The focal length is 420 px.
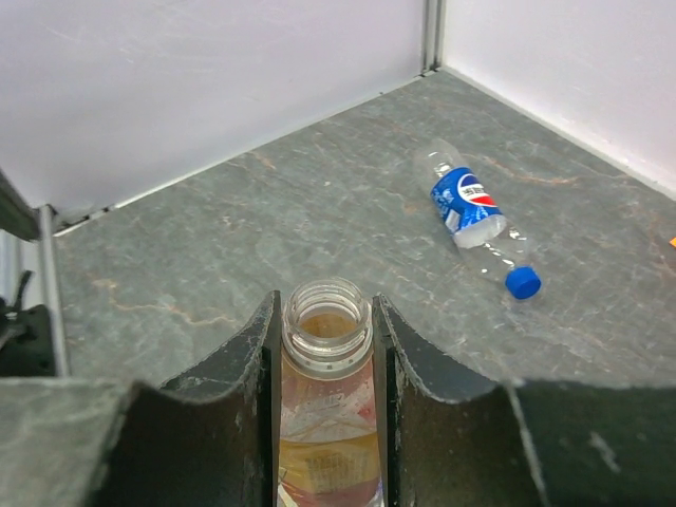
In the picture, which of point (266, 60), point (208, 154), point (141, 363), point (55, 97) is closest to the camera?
point (141, 363)

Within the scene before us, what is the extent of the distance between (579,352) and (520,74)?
46.2cm

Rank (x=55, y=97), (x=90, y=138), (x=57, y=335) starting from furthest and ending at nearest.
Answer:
(x=90, y=138)
(x=55, y=97)
(x=57, y=335)

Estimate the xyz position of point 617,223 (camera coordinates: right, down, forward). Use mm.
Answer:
(331, -37, 482)

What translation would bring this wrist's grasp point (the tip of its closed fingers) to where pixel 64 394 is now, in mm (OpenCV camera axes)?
(-20, -6, -115)

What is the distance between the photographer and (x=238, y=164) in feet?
2.11

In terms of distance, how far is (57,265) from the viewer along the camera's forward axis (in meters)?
0.55

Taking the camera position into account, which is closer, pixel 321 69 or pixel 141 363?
pixel 141 363

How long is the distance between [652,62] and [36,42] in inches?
29.22

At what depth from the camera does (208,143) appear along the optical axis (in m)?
0.70

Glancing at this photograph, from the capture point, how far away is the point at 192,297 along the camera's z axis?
1.600ft

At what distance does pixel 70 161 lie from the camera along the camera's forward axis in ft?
2.00

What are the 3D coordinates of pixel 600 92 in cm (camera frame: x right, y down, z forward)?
(35.4, -21.8, 54.9)

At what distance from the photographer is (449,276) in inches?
18.20

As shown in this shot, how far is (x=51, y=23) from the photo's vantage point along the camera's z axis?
500mm

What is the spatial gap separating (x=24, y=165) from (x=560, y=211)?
0.73 m

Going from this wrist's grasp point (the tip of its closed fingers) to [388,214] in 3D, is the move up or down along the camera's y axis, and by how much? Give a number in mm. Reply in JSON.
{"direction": "up", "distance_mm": 69}

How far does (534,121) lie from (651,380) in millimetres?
406

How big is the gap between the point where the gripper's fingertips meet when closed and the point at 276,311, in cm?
2.5

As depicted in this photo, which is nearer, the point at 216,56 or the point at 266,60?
the point at 216,56

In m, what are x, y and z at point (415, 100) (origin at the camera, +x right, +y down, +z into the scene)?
(0.134, -0.260, 0.697)

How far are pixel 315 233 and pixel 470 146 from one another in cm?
27.0

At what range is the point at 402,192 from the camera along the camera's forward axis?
0.56 m

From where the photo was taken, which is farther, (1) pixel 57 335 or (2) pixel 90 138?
(2) pixel 90 138

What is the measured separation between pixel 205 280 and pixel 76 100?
321mm

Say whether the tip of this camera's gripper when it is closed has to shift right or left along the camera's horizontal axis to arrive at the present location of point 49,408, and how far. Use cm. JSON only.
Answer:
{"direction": "left", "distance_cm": 2.1}

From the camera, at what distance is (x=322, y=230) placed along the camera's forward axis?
1.740 feet
